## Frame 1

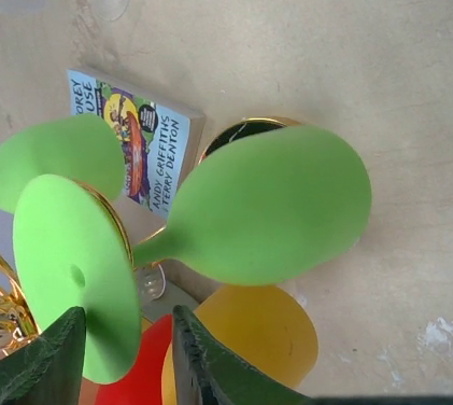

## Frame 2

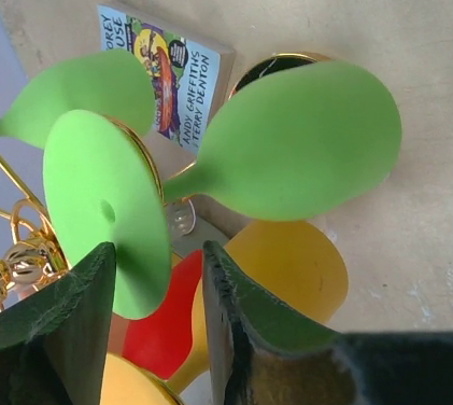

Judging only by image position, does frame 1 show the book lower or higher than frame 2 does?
lower
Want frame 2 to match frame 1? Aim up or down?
up
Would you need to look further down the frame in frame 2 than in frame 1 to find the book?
no
